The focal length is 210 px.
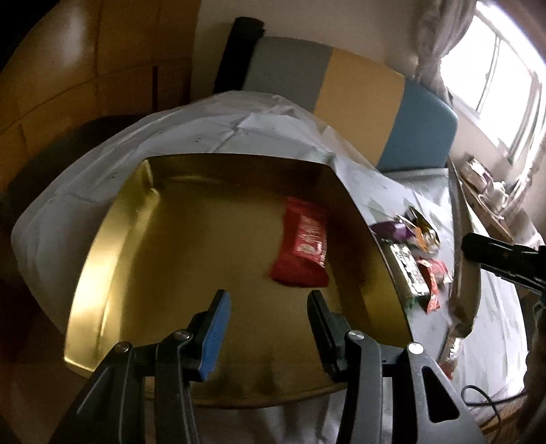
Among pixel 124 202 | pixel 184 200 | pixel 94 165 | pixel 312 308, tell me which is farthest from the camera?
pixel 94 165

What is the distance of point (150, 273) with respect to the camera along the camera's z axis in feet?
0.62

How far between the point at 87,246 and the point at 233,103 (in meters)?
0.69

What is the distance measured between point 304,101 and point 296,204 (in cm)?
80.7

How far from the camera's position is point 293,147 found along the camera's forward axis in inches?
16.87

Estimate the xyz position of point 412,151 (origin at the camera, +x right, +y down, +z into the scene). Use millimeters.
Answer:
(710, -426, 778)

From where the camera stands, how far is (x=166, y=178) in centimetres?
27.4

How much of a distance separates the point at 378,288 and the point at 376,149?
2.966 feet

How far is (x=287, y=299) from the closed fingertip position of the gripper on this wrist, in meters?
0.08

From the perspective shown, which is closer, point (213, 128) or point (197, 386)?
point (197, 386)

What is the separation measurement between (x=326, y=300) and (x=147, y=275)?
0.608 ft

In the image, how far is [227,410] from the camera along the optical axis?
0.12m

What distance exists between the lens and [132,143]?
0.36 meters

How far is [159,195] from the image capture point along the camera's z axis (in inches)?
10.47

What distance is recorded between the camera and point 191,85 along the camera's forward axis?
108.6 cm

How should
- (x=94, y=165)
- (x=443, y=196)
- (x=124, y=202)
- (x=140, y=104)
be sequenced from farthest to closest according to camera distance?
1. (x=140, y=104)
2. (x=443, y=196)
3. (x=94, y=165)
4. (x=124, y=202)

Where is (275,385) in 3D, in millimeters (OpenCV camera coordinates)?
(7, 121, 143)

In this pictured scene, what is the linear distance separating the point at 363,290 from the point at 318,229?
0.09m

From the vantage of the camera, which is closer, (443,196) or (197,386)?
(197,386)

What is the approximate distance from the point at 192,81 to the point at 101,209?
1.34 metres

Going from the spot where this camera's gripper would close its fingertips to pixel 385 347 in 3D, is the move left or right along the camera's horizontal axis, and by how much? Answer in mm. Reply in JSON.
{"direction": "right", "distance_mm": 50}

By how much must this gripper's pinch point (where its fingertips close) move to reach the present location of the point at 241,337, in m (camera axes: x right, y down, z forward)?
(-0.022, 0.052, 0.037)

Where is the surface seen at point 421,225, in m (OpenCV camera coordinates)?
(0.291, -0.025, 0.317)

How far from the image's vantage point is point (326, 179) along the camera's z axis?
28.8 cm

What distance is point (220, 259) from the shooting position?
21.6 centimetres

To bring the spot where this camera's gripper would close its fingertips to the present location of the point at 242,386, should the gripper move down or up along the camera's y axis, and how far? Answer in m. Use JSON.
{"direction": "down", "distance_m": 0.084}

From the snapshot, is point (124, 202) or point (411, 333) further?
point (124, 202)
